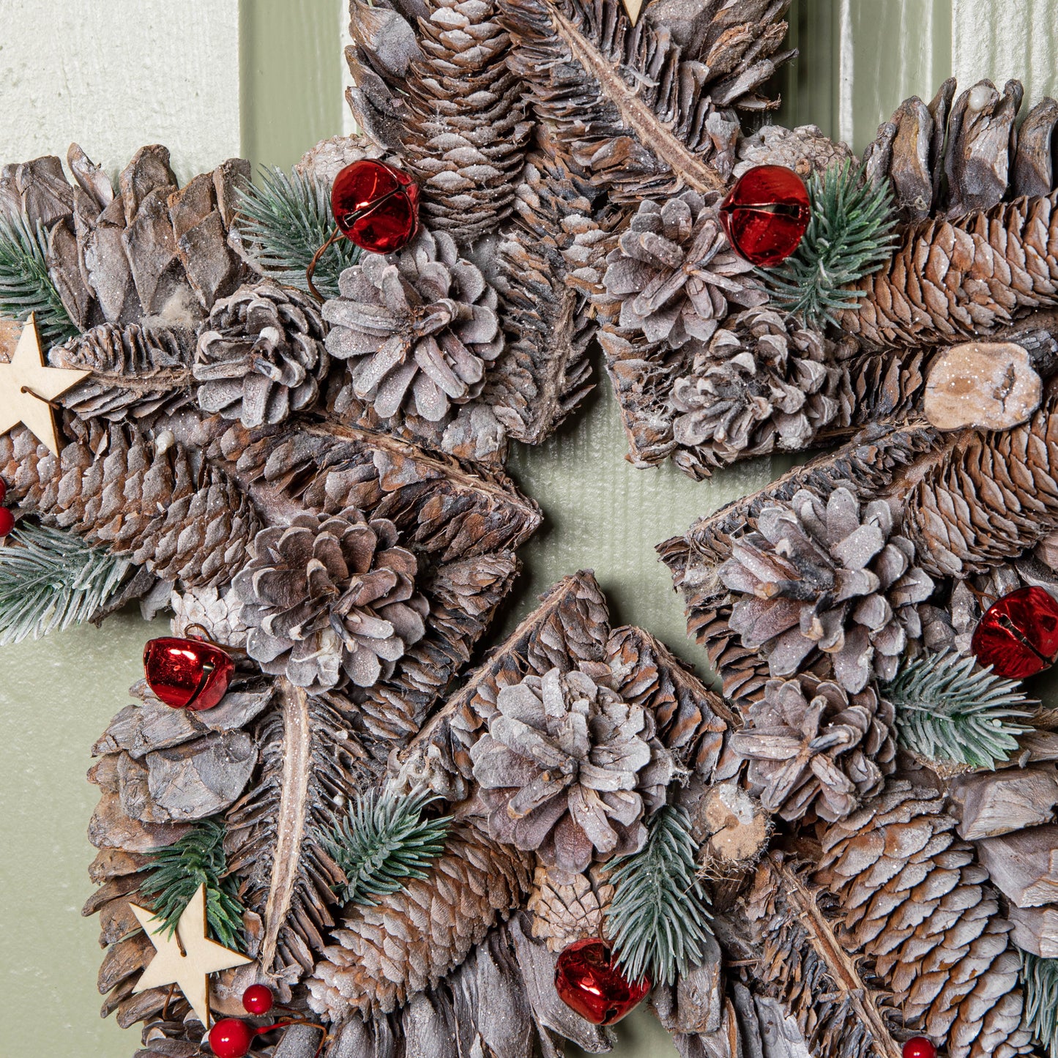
Q1. For a 2 centimetres opening, is the frosted pine cone seen at <827, 587> narrow enough?
A1. No

Q2. For a 3 centimetres opening, is the red jingle bell seen at <766, 214> narrow enough?
A2. Yes

Q3. For a 5 centimetres opening, is the bark piece seen at <982, 387> narrow enough?
A3. Yes

Q4. For a 1.4 centimetres opening, is the wooden star ornament seen at <185, 955> narrow enough?
A4. No

